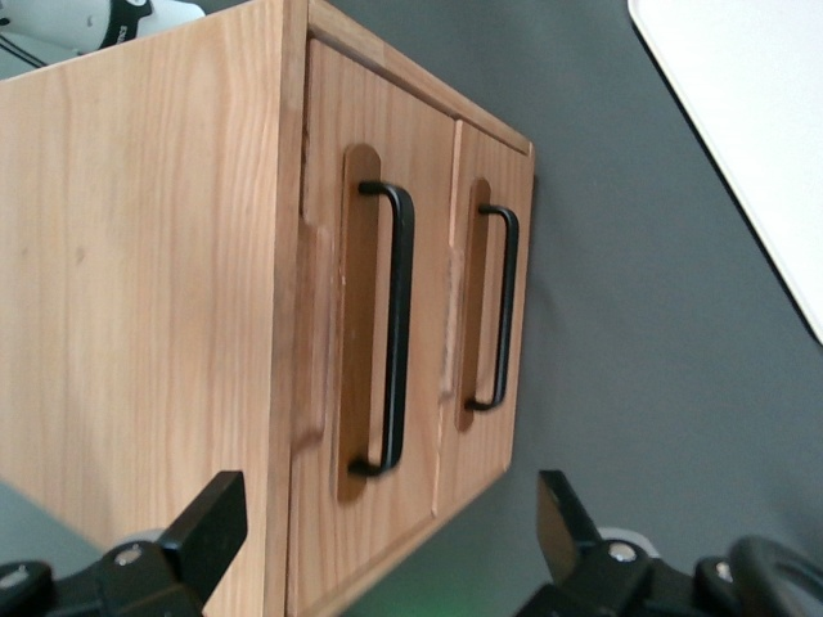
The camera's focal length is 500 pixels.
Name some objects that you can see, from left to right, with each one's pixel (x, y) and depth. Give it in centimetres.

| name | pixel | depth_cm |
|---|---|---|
| wooden cabinet | [259, 238] | 23.6 |
| white board | [747, 75] | 40.6 |

